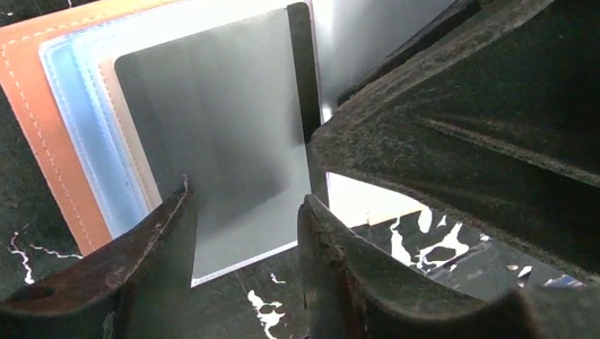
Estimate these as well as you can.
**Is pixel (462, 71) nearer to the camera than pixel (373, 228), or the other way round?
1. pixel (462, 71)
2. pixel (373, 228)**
1

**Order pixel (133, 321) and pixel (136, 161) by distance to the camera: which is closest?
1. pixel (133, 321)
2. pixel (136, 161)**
1

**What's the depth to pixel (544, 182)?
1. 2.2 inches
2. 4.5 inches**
2

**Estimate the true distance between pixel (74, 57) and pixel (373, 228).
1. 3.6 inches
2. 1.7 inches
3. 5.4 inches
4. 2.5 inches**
3

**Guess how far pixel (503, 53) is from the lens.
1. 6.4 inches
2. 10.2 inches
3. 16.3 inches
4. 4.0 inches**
4

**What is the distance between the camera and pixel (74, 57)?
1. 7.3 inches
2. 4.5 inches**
2

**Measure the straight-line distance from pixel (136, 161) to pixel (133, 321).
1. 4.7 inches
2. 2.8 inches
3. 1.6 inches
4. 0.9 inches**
2

